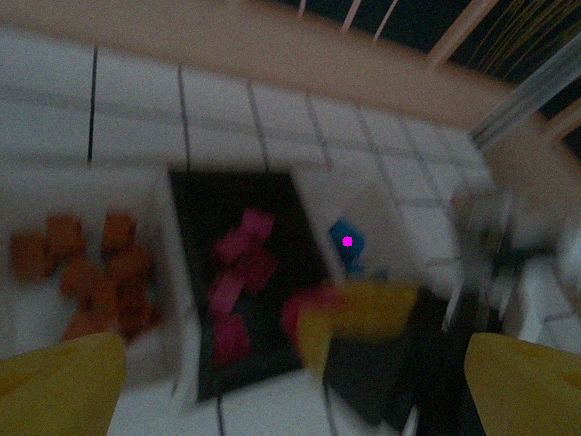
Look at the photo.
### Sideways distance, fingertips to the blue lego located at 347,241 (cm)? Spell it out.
right by six centimetres

